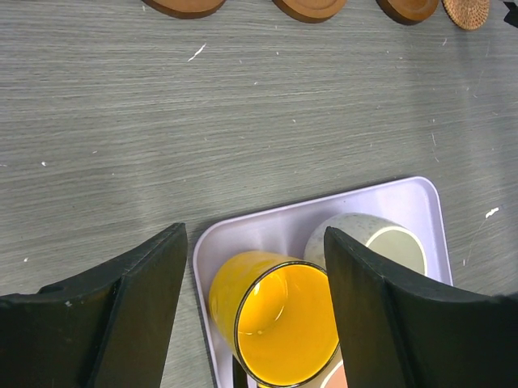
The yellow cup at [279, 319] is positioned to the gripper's right.
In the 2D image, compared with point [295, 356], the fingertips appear higher.
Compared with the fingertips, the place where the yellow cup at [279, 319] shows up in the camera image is lower.
